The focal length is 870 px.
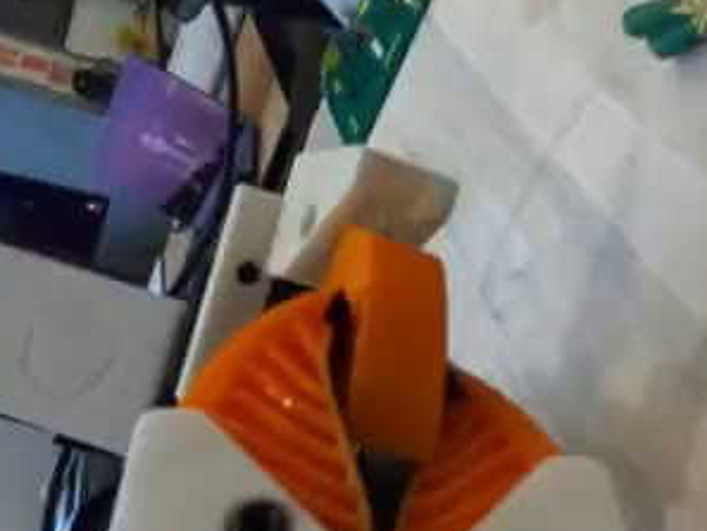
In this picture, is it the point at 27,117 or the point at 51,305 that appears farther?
the point at 27,117

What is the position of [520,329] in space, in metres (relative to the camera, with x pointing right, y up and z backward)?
(0.089, -0.034, -0.462)

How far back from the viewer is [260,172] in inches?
59.18

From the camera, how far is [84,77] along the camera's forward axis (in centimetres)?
332.4

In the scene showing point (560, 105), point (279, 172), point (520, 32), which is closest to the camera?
point (560, 105)

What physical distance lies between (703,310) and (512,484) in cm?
22.0

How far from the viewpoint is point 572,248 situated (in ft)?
1.431

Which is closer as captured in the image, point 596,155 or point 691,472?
point 691,472

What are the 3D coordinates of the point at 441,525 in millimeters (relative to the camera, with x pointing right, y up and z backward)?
(15, -45, -149)

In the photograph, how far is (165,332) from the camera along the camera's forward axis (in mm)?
297

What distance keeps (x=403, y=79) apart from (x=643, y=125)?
0.329 metres

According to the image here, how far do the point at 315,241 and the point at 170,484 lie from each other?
116 mm

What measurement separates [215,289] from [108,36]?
20.874 ft

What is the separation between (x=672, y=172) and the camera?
381mm

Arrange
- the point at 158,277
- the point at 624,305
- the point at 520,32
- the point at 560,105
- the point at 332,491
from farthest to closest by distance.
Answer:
the point at 158,277 > the point at 520,32 > the point at 560,105 > the point at 624,305 > the point at 332,491

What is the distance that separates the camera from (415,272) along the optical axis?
0.625ft

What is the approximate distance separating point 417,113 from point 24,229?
1492mm

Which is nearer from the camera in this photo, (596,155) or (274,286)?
(274,286)

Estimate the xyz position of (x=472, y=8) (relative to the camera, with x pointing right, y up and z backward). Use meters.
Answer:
(0.084, 0.181, -0.619)

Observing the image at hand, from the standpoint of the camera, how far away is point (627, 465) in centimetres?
36.1

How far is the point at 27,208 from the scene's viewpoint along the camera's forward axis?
6.292 ft

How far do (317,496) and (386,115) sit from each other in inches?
23.64

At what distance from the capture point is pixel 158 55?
4.028m
